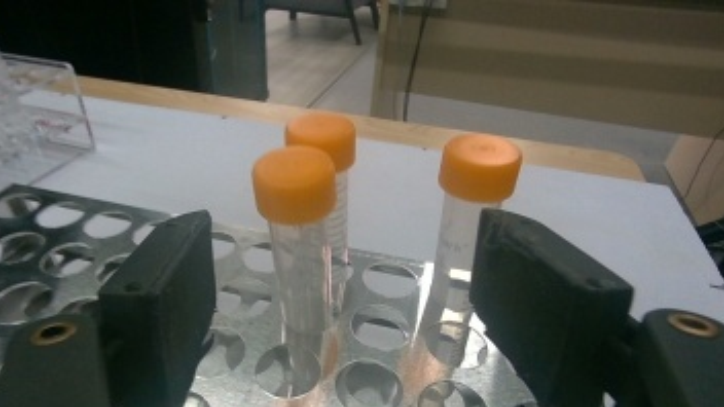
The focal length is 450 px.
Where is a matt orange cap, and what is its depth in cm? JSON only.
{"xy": [319, 128], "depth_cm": 12.9}
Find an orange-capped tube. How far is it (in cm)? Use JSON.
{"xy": [293, 171], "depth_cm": 10.7}
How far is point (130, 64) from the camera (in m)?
1.391
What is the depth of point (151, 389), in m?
0.074
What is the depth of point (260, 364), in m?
0.131
